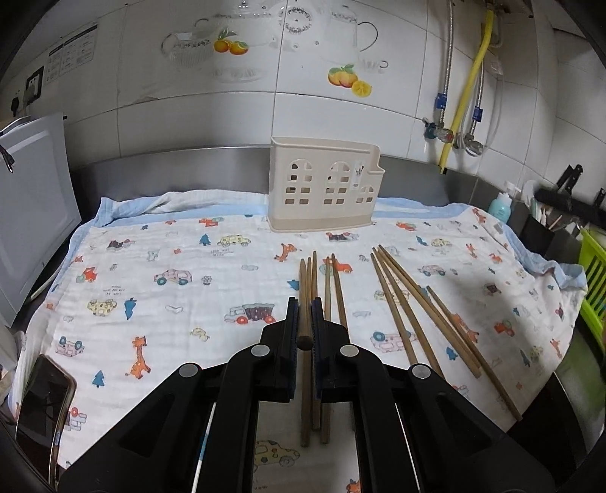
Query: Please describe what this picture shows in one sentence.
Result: A black gripper is positioned over a patterned cloth on which several wooden chopsticks lie in front of a perforated plastic holder, with a tiled wall behind.
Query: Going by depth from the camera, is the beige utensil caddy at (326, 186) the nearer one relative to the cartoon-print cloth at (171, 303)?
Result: No
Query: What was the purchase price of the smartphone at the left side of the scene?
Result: The price of the smartphone cannot be determined from the photo.
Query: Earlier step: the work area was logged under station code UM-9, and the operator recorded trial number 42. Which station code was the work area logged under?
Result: The work area was logged under station code UM-9.
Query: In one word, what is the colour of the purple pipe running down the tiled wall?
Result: Yellow
